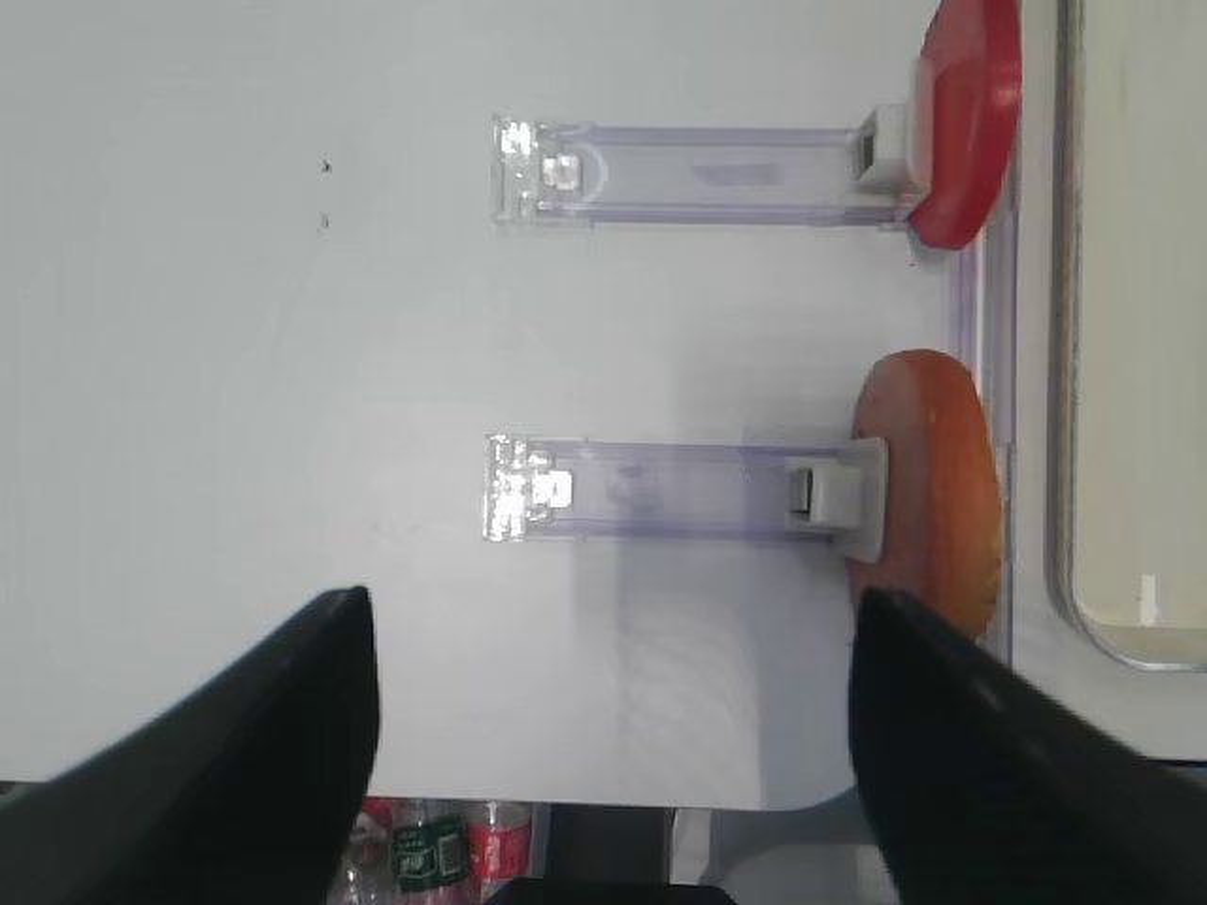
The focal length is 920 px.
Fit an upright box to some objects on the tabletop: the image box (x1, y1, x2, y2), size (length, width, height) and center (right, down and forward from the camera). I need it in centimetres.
- clear plastic rail: [485, 436, 886, 560]; [12.8, 3.7, 5.2]; [2.2, 1.4, 30.9] cm

